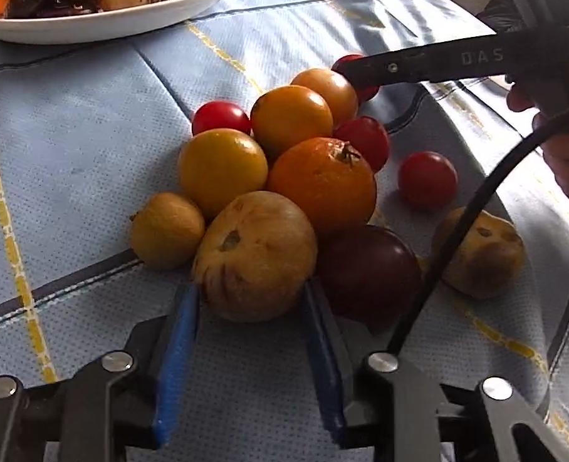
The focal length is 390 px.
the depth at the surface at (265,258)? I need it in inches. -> 4.6 inches
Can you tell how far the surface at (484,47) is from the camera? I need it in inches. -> 5.6 inches
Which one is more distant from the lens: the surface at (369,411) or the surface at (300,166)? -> the surface at (300,166)
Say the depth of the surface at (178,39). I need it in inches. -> 9.3 inches
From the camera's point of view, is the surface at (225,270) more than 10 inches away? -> no
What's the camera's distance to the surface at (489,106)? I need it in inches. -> 11.1 inches
